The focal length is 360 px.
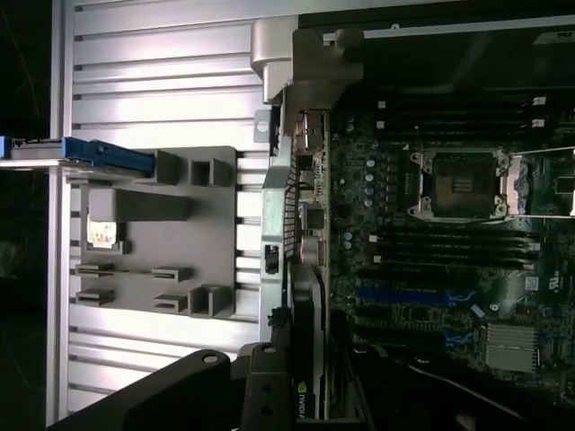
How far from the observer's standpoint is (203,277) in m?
0.438

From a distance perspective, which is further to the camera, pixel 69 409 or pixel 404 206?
pixel 69 409

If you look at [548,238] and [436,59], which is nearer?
[436,59]

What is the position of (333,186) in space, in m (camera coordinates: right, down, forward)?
(0.051, -0.036, 0.384)

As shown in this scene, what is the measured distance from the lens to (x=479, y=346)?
355mm

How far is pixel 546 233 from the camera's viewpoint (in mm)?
339

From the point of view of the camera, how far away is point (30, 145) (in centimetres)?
30.8

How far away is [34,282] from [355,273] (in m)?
1.652

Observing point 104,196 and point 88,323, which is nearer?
point 104,196

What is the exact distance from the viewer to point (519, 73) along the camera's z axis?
12.00 inches

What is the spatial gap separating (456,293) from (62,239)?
1.676ft

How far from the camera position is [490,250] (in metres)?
0.350

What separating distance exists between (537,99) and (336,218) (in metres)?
0.220

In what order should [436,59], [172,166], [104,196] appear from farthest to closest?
[172,166] → [104,196] → [436,59]

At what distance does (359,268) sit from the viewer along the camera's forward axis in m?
0.380

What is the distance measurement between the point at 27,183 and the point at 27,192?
0.039m

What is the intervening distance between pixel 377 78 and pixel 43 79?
5.234 ft

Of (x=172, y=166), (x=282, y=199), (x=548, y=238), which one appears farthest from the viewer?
(x=172, y=166)

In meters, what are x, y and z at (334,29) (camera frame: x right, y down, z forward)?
(0.032, -0.127, 0.233)

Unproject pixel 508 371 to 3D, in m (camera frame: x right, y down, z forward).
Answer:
(0.221, 0.151, 0.347)

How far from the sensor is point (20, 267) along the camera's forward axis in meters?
1.542

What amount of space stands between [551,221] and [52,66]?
2.110 ft

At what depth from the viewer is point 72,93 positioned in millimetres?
487
